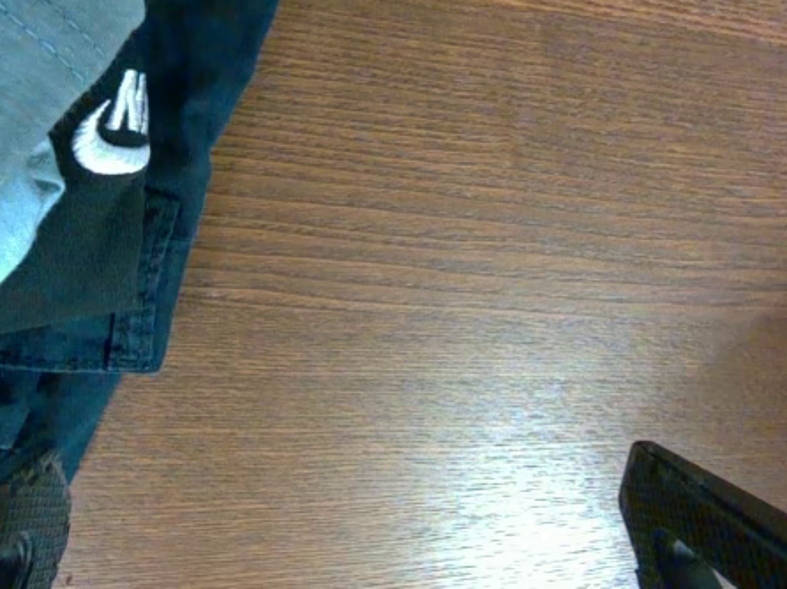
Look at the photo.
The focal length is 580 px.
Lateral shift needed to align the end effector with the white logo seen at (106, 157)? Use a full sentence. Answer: The horizontal offset in the image from the tool tip to the white logo seen at (106, 157) is 0.054 meters left.
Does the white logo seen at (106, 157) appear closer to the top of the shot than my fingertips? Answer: Yes.
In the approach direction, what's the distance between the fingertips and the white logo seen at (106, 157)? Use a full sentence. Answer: The axial distance from the jaws to the white logo seen at (106, 157) is 0.058 meters.
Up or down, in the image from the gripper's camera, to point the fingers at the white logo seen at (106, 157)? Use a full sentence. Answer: As shown by the wrist cam, the gripper reaches the white logo seen at (106, 157) in aim by moving up.
